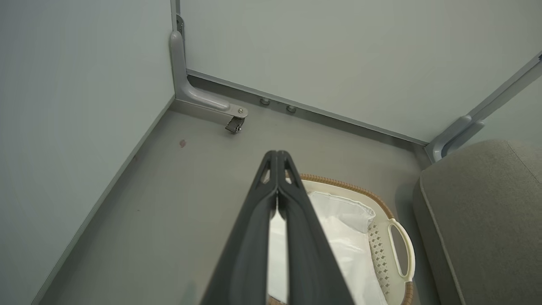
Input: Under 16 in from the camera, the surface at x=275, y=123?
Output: No.
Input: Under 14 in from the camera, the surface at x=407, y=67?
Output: No.
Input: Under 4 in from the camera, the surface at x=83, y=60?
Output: No.
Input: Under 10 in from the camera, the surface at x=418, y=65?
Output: No.
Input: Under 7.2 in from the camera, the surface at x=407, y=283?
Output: No.
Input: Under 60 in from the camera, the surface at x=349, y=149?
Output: Yes.
